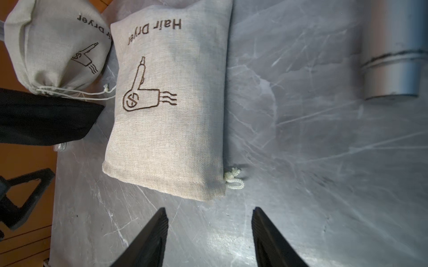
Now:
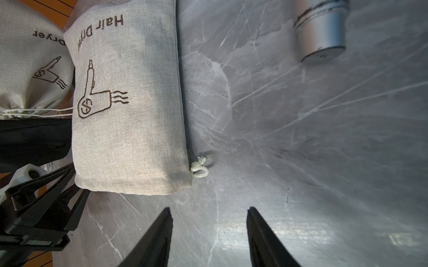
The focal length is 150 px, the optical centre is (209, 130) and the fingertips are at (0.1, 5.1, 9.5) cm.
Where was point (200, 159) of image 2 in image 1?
[234, 171]
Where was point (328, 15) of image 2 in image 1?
[408, 64]
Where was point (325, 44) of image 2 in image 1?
[399, 90]
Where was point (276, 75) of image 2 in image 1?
[330, 105]
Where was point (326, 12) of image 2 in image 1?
[407, 61]
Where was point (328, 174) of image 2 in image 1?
[374, 213]
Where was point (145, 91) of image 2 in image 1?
[194, 96]
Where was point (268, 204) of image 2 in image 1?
[303, 229]
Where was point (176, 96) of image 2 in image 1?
[220, 106]
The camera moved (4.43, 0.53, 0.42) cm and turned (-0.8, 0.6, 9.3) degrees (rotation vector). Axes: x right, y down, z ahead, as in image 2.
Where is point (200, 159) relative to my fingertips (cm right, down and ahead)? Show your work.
Match in image 1: (234, 171)
Lens distortion: small
With the camera's turn undone = (234, 171) rotated by (0.8, -0.6, -9.3) degrees = (238, 164)
Shift in x = 238 − 200 = 38 px
Pixels from centre = 238 − 209 = 29 px
Depth = (focal length × move right − pixels from centre × move ahead) ÷ shift = (150 × 4.43 − 29 × 0.42) ÷ 38 = (664.5 − 12.18) ÷ 38 = 652.32 ÷ 38 = 17.2 cm
Right of the camera = (x − centre x) × depth ÷ focal length = (200 − 209) × 17.2 ÷ 150 = -1.0 cm
Down from the camera = (y − centre y) × depth ÷ focal length = (159 − 130) × 17.2 ÷ 150 = 3.3 cm
From the fingertips = (right, down, depth) − fingertips = (-1.0, 3.3, 17.2) − (0.1, 5.1, 9.5) = (-1.1, -1.8, 7.7) cm
Between the fingers? no
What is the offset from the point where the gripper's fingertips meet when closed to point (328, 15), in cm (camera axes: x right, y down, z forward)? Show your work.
Match in image 1: (408, 64)
Lens distortion: small
With the camera's turn undone = (408, 64) rotated by (0.8, -0.6, -9.3) degrees = (392, 31)
Shift in x = 392 − 328 = 64 px
Pixels from centre = 392 − 209 = 183 px
Depth = (focal length × move right − pixels from centre × move ahead) ÷ shift = (150 × 4.43 − 183 × 0.42) ÷ 64 = (664.5 − 76.86) ÷ 64 = 587.64 ÷ 64 = 9.2 cm
Right of the camera ≈ 7.3 cm
Down from the camera ≈ -6.5 cm
From the fingertips = (right, down, depth) − fingertips = (7.3, -6.5, 9.2) − (0.1, 5.1, 9.5) = (7.2, -11.6, -0.3) cm
Between the fingers? no
